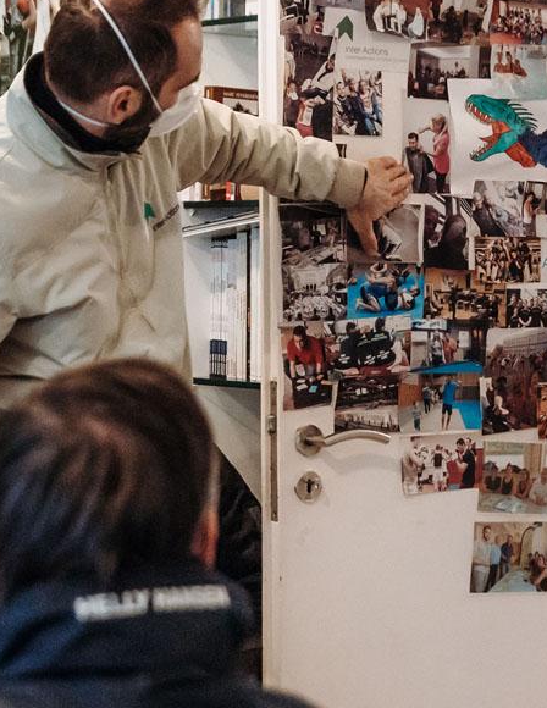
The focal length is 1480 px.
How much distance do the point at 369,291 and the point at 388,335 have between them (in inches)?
3.3

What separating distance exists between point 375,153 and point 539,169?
1.08 feet

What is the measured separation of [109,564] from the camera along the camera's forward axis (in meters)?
1.05

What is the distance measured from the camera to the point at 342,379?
8.25ft

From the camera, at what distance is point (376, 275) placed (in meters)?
2.55

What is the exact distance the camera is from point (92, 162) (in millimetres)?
2161

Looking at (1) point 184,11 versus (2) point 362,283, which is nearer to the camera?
(1) point 184,11

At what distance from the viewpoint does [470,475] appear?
2.62m

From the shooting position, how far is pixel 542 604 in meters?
2.69

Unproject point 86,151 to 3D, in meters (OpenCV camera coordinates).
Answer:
(-0.27, -0.29, 2.14)

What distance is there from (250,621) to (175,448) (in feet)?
0.47

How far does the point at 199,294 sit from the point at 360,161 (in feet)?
2.12

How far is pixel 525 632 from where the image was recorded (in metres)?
2.68

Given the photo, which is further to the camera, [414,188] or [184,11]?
[414,188]

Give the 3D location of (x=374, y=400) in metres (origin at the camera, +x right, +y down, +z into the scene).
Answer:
(0.17, 0.08, 2.54)

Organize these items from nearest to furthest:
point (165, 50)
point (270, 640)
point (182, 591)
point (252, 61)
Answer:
point (182, 591) < point (165, 50) < point (270, 640) < point (252, 61)

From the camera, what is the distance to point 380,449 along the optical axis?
2.55 metres

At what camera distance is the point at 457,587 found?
2.63 meters

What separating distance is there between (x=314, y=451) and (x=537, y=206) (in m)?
0.61

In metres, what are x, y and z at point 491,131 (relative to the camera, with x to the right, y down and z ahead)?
(0.39, -0.39, 2.60)

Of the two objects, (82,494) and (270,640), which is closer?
(82,494)

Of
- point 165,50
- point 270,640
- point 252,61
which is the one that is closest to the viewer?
point 165,50

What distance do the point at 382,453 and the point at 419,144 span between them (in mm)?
540
